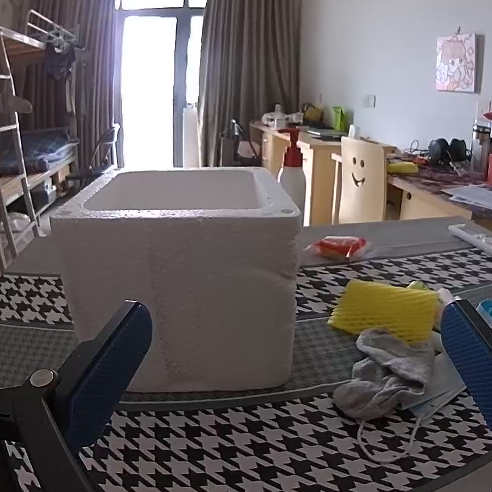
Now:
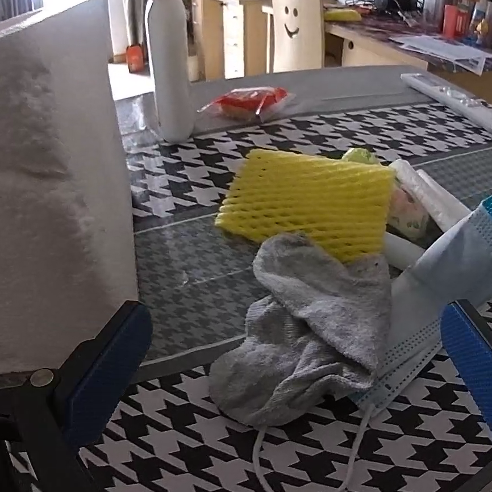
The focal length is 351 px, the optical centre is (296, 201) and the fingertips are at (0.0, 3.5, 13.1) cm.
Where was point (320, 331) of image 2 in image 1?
[396, 370]
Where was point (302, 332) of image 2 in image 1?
[386, 374]
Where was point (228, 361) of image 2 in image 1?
[345, 387]
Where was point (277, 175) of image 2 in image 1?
[367, 296]
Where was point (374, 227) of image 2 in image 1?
[425, 326]
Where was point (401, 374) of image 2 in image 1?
[439, 400]
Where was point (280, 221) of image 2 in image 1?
[369, 322]
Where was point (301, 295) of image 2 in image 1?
[386, 356]
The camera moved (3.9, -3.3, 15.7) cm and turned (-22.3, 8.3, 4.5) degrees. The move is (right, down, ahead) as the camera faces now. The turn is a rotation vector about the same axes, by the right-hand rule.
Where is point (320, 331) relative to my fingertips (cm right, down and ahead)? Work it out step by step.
Match in image 1: (396, 370)
Lens distortion: too large to triangulate
Depth: about 15.1 cm
Right of the camera: about 1.1 cm
Down from the camera: about 5.9 cm
From the fingertips = (right, down, depth) - fingertips = (1.1, 5.9, 15.1) - (0.0, 3.5, 13.1) = (1.1, 2.4, 2.0) cm
If I closed now, would that point be between the fingertips? no
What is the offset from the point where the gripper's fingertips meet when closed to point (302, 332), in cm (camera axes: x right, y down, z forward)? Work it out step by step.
Match in image 1: (386, 374)
Lens distortion: too large to triangulate
Depth: about 16.3 cm
Right of the camera: about 0.3 cm
Down from the camera: about 6.4 cm
From the fingertips = (right, down, depth) - fingertips = (0.3, 6.4, 16.3) - (0.0, 3.5, 13.1) = (0.3, 2.9, 3.2) cm
If I closed now, would that point be between the fingertips? no
